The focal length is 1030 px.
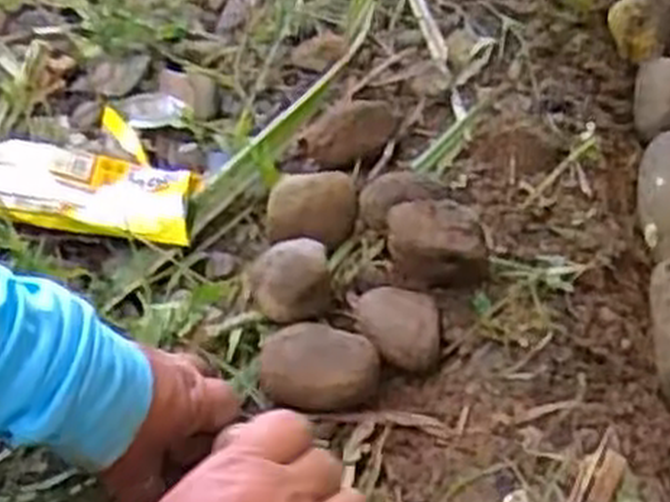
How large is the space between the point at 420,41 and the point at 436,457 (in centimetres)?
32.0

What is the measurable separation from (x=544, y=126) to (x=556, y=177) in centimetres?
5.5

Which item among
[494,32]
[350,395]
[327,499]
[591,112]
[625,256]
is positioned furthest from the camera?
[494,32]

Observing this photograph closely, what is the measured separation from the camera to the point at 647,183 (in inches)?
24.93

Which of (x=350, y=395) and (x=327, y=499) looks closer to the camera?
(x=327, y=499)

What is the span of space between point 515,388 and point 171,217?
22.3 centimetres

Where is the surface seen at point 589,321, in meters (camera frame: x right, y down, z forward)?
(0.140, 0.039, 0.558)

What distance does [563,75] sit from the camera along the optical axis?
689 millimetres

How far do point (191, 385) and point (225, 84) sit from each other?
0.837ft

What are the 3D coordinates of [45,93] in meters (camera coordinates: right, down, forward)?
(-0.193, -0.105, 0.701)

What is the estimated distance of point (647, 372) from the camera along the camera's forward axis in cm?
55.7

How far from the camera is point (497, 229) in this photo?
1.997 feet

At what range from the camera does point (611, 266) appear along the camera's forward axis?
0.581 meters

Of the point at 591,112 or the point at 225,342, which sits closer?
the point at 225,342

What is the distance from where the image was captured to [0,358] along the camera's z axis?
0.422 m

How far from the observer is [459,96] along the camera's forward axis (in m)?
0.685

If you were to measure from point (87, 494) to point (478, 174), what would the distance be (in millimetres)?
299

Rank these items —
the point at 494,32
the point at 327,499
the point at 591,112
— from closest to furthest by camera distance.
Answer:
the point at 327,499, the point at 591,112, the point at 494,32

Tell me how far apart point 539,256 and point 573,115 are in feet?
0.394

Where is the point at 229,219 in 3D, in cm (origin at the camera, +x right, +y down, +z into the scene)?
(-6.4, -1.9, 63.1)

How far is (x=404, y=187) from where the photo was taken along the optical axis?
59.2 cm

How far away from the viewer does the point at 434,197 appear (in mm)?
584

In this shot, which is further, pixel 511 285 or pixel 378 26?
pixel 378 26
